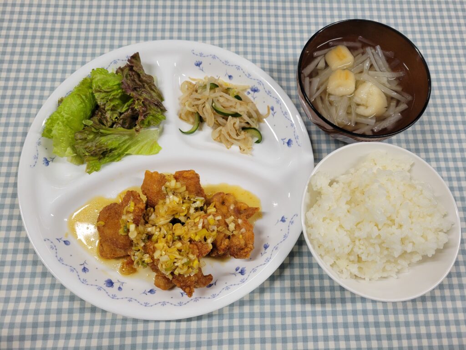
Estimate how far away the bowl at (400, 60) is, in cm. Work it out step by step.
Opposite edges: (296, 80), (431, 80)
Real size ≈ 12.4 cm
Size in pixels = 431 - 296 = 135 px
Focal length ≈ 350 px
Distance from the camera = focal length * real size / size in pixels = 350 * 12.4 / 135 = 32.1 cm
